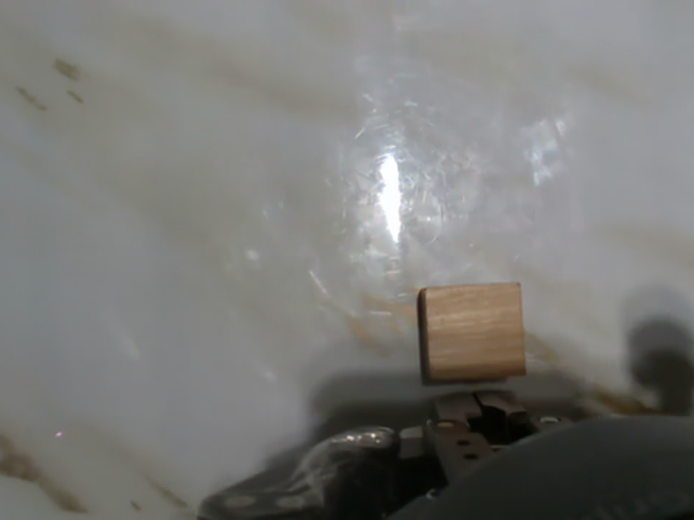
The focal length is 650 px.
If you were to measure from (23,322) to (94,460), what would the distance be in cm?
5.6

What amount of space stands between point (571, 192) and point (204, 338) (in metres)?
0.142

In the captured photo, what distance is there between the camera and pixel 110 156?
0.242m

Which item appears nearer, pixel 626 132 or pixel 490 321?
pixel 490 321

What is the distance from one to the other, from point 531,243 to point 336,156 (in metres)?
0.077

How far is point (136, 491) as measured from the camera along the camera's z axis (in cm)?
23.6

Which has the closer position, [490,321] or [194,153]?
[490,321]

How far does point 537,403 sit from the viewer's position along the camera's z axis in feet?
0.757

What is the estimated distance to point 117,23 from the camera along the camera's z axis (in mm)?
244

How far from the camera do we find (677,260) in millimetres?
230

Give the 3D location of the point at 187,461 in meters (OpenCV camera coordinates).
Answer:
(-0.057, 0.072, 0.236)

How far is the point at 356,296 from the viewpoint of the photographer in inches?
9.26

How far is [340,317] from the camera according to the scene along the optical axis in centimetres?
23.5

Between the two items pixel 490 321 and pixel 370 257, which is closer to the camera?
pixel 490 321

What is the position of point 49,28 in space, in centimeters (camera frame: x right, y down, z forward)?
(-10.9, -8.5, 24.5)

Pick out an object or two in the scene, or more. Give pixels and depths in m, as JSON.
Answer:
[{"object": "small block", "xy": [470, 331], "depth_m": 0.204}]

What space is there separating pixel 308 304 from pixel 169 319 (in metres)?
0.050

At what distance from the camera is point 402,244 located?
235mm
